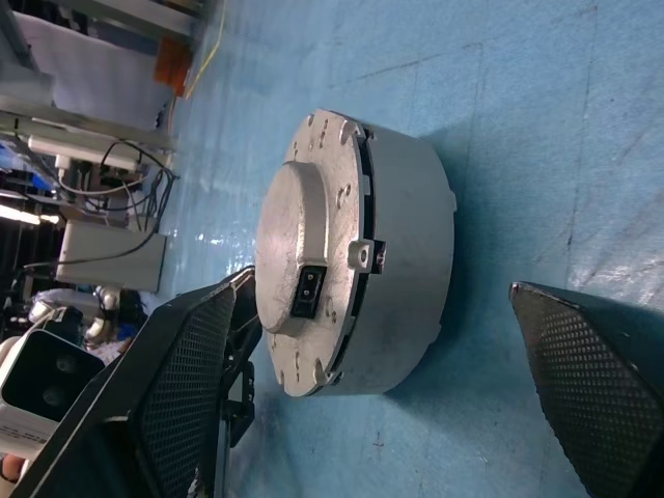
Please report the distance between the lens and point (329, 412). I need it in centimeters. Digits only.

17.9

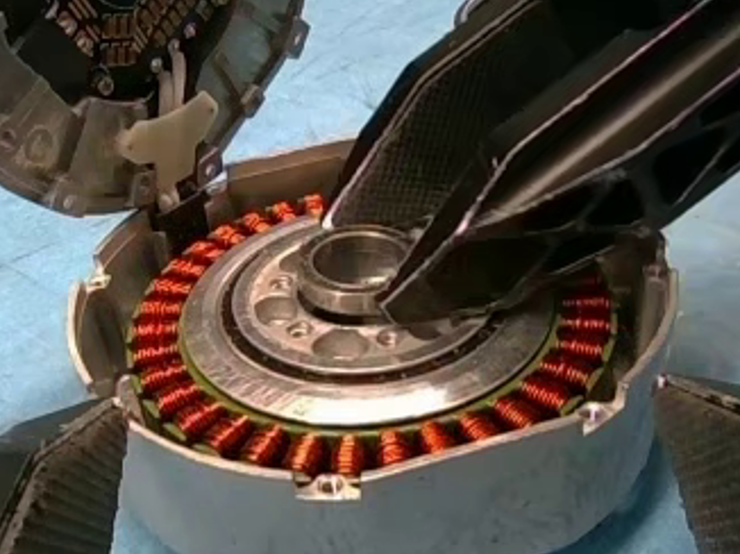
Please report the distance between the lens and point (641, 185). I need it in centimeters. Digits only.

11.5

